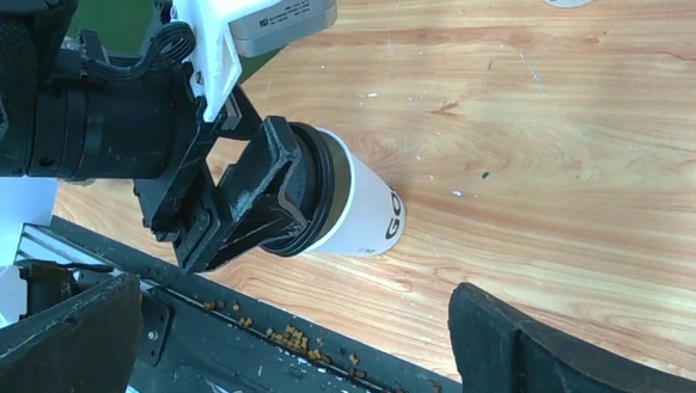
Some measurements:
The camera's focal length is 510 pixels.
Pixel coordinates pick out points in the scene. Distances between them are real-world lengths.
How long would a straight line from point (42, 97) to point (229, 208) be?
roughly 3 in

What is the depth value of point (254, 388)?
roughly 19 in

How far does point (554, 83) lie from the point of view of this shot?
roughly 15 in

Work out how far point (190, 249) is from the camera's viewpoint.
roughly 10 in

